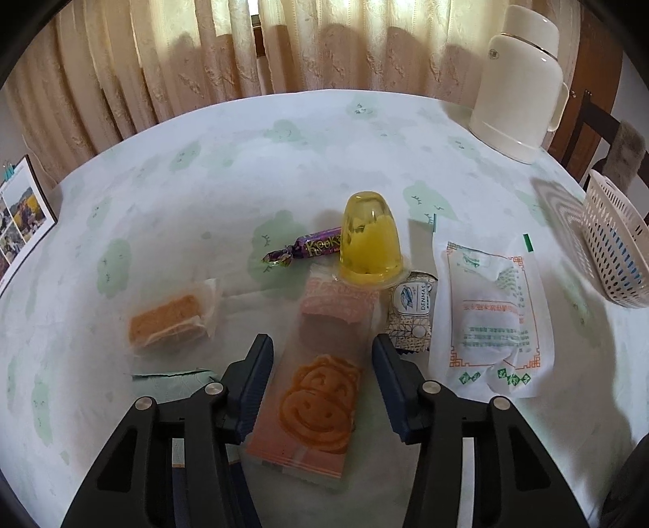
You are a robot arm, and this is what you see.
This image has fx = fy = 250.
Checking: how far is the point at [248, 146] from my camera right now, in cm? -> 24.4 cm.
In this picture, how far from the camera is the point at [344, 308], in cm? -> 12.6 cm.
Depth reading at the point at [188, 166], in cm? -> 23.1 cm.
